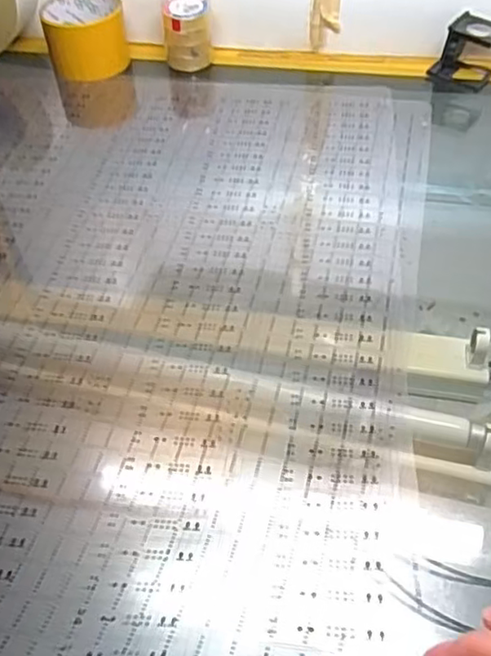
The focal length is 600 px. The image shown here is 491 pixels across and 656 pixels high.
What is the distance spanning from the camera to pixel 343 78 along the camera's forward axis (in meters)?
0.685

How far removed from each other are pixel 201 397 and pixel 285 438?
60 millimetres

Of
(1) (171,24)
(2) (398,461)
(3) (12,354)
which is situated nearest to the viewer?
(2) (398,461)

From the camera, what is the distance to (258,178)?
20.57 inches

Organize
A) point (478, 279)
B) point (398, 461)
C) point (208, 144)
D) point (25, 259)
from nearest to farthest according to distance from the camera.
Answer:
1. point (398, 461)
2. point (25, 259)
3. point (208, 144)
4. point (478, 279)

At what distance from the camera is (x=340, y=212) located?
1.610 ft

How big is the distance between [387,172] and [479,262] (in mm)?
235

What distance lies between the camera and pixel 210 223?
1.584ft

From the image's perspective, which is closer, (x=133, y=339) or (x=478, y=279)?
(x=133, y=339)

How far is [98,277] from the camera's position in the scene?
1.468ft

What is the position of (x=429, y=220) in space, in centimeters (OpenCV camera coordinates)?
(21.7, -12.6, 73.0)

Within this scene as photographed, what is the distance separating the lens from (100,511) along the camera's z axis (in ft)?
1.060

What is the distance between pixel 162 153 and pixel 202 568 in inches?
14.89

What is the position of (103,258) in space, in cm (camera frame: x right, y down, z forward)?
(-10.9, -5.3, 46.1)

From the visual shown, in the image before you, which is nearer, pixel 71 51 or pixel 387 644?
pixel 387 644

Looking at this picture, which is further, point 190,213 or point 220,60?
point 220,60

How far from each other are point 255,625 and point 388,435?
13.7 cm

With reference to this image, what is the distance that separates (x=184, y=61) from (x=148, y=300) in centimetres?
33.5

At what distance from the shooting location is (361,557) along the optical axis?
11.30 inches

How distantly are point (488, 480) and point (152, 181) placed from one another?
371 millimetres

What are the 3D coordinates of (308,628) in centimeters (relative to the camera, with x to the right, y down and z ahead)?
(2.7, 12.9, 25.6)

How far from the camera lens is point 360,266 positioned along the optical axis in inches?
17.74

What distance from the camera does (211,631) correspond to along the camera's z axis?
26.1 cm
